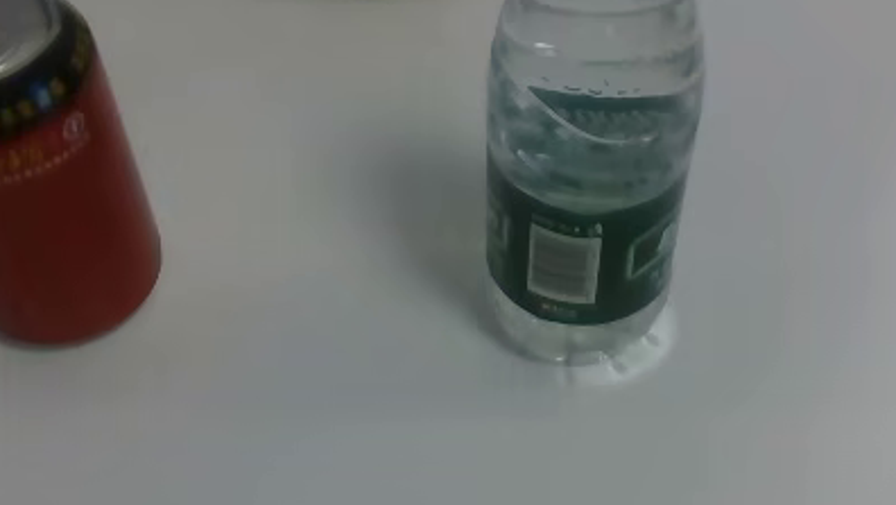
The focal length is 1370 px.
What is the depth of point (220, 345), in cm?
44.8
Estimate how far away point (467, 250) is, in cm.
47.2
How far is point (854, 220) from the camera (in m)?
0.48
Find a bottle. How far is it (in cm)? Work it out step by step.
Pixel: (591, 125)
Edge pixels: (487, 80), (699, 94)
Size in the image = sqrt((699 - 487)^2 + (94 - 80)^2) = 212 px
Actual size: about 5.6 cm
Depth = focal length * actual size / size in the image = 1370 * 5.6 / 212 = 36.2 cm
